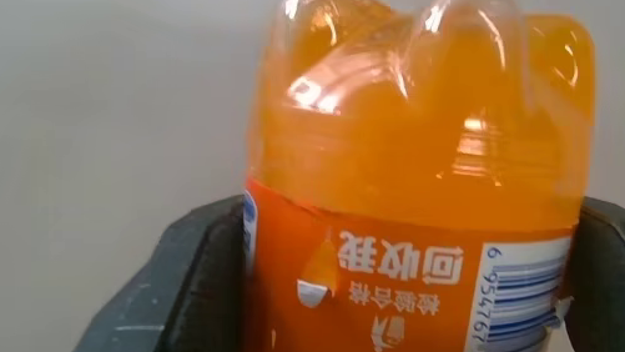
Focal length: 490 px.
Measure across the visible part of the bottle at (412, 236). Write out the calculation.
Actual size ≈ 5.2 cm
Endpoints: (246, 227), (568, 245)
Size in the image = √((568 − 246)² + (245 − 227)²) = 323 px
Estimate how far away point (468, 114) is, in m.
0.071
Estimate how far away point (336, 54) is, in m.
0.080
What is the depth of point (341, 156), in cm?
7.1
